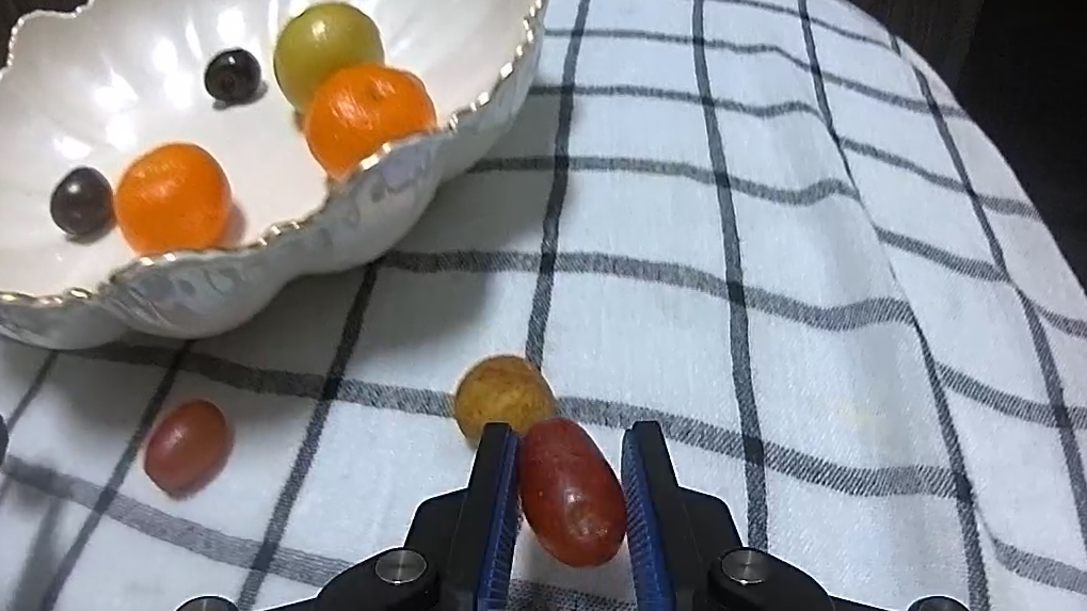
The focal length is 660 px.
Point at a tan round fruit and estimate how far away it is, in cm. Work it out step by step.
Location: (504, 388)
Endpoints: (456, 420), (542, 377)
Span in pixels = sqrt((542 - 456)^2 + (420 - 377)^2) = 96 px
Physical span: about 2.4 cm
Depth = focal length * physical span / span in pixels = 660 * 2.4 / 96 = 16.5 cm
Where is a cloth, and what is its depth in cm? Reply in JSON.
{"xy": [740, 225], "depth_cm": 22.0}
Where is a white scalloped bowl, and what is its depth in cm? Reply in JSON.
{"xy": [94, 85], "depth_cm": 27.2}
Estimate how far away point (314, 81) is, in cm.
23.9
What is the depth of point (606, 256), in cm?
21.4
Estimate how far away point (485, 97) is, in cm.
18.0
